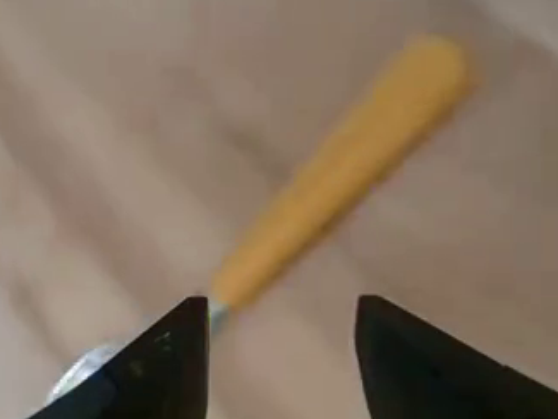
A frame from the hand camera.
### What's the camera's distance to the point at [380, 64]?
I'd say 15.1 cm.

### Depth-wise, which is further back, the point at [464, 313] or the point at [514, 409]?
The point at [464, 313] is farther.

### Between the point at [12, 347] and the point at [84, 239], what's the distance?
Somewhere around 6.8 cm.

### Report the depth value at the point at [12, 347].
23.1 cm, roughly.

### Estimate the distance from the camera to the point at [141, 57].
It's about 19.1 cm away.

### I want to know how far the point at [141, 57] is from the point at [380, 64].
Roughly 8.5 cm in a straight line.

